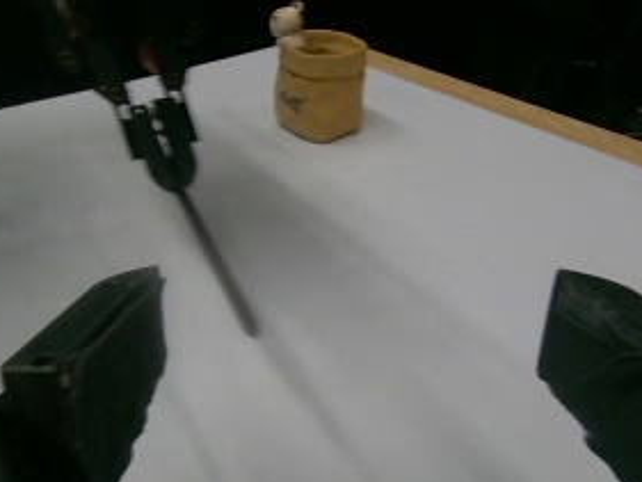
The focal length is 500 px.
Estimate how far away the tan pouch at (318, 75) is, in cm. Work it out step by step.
True size ≈ 10.0 cm
Edges: (318, 30), (318, 142)
Apparent size = 142 − 30 = 112 px
Distance = focal length × true size ÷ apparent size = 500 × 10.0 ÷ 112 = 44.6 cm
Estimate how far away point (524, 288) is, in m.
0.296
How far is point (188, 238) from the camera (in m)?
0.340
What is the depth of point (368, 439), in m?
0.222
